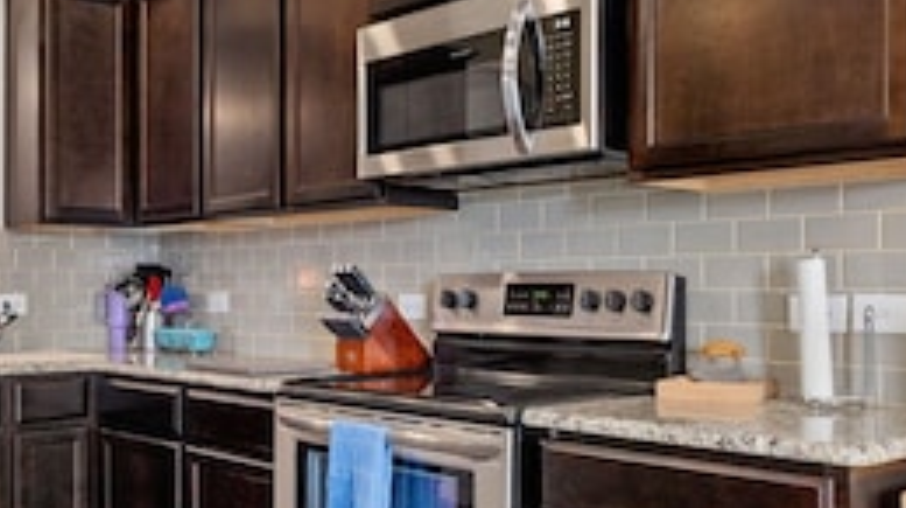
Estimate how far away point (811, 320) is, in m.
2.254
